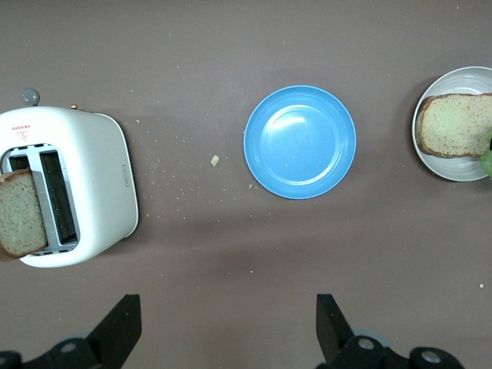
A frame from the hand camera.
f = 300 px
in this photo, which way does the toaster have to slide to end up at the blue plate at [300, 134]: right or left?
Answer:
right
Should the gripper move to the right or to the left in order to pull away from the slice?
Answer:
right
Going by the picture alone, is the slice up or down from the blue plate at [300, 134]? One word.
Answer:
down
Determine whether the toaster is down or up from the slice in the image.
Answer:
up
